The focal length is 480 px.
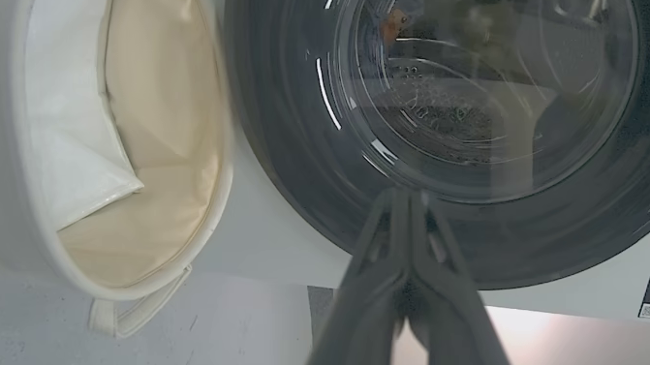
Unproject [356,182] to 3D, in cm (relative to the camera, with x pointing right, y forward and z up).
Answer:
(3.4, 51.7, 0.0)

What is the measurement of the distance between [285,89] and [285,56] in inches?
1.29

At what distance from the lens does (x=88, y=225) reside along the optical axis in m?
0.489

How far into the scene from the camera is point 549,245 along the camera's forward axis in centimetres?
46.8

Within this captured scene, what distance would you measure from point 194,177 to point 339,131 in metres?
0.160

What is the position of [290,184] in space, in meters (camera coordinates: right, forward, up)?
(-0.036, 0.526, -0.002)

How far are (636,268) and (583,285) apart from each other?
6.0 cm

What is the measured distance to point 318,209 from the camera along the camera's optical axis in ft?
1.741

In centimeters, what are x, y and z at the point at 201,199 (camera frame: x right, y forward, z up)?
(-12.5, 52.5, -1.7)

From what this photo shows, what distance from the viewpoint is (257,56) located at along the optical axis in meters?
0.474

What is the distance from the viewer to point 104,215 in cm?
50.5

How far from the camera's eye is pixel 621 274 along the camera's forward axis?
48.1 cm

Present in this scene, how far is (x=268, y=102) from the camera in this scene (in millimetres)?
494

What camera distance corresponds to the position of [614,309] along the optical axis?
0.500 meters

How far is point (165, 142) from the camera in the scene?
0.554 meters
